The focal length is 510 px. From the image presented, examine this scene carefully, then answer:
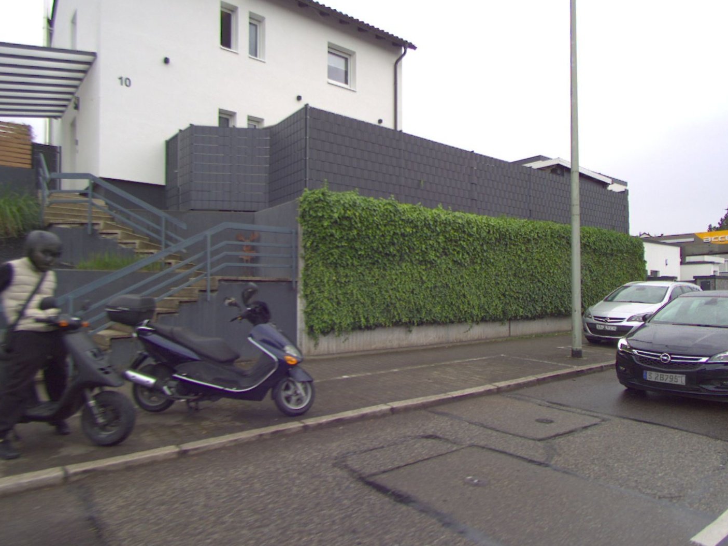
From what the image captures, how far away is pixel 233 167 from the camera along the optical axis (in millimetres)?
11622

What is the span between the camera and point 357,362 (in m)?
8.79

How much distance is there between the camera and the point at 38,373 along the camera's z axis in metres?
4.41

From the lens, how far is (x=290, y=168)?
10.8 m

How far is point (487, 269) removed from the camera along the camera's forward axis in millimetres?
12338

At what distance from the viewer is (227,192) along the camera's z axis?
11546mm

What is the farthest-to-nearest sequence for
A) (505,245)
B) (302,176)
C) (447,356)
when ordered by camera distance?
(505,245), (302,176), (447,356)

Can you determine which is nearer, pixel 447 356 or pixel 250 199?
pixel 447 356

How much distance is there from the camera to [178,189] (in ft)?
39.5

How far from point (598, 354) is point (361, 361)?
480 centimetres

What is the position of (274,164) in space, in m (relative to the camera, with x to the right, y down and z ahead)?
(-1.94, -2.29, 11.41)

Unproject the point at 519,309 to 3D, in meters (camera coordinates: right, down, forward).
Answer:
(4.03, 0.89, 13.12)

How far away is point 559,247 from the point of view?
14239 mm

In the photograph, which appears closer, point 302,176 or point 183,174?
point 302,176

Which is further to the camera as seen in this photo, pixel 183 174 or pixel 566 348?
pixel 183 174

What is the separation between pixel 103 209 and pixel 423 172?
7285mm

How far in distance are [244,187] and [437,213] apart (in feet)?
14.2

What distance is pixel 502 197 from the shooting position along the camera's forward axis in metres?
13.9

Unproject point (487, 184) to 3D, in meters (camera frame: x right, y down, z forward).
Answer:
(3.35, -2.29, 13.74)

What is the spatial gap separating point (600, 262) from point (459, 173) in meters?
6.03

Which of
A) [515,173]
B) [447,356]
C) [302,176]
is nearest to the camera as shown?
[447,356]

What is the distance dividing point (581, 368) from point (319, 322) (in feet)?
15.2

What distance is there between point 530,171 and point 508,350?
6.41 meters
